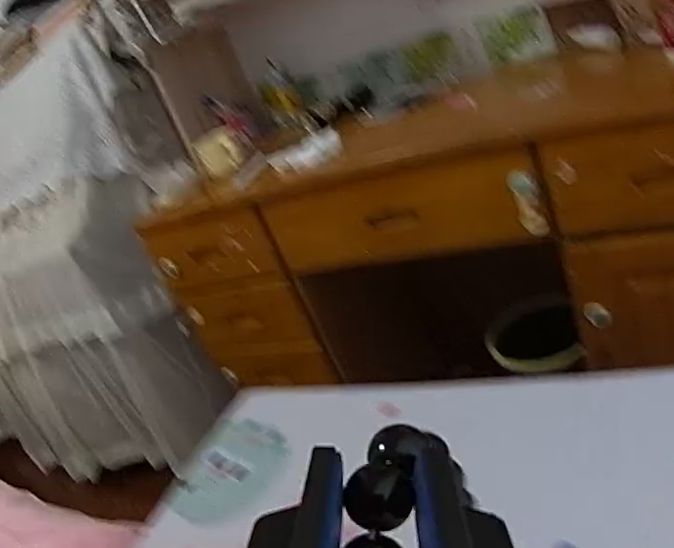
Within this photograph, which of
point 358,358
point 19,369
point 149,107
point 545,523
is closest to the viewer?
point 545,523

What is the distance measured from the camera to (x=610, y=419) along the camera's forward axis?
1.132 feet

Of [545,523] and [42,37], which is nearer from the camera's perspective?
[545,523]

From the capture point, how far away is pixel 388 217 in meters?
0.91

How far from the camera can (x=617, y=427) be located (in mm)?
337

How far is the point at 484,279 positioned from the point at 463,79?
17.34 inches

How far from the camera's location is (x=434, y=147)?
2.656 feet

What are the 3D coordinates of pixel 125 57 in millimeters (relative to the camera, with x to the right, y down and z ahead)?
(-501, -512, 1254)

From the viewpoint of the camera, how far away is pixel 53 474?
6.028 feet

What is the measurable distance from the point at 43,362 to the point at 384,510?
5.395ft

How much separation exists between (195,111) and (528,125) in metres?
0.88

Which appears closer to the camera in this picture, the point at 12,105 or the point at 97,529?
the point at 97,529

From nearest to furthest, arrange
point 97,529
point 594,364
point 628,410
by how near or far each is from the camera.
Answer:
point 628,410 < point 97,529 < point 594,364

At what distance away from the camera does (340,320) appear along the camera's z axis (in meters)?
1.18

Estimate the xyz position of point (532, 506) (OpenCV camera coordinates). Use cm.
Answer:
(11.6, 13.8, 31.5)

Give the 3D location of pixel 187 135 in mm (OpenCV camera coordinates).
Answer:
(-356, -331, 1336)

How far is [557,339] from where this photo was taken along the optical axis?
1.14m

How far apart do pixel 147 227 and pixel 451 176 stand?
66.2cm

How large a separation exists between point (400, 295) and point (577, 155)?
0.67 m

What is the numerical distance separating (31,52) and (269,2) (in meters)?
0.67

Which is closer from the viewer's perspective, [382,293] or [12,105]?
[382,293]

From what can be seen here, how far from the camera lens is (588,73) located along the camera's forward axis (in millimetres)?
876

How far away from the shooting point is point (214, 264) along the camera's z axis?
115.3cm
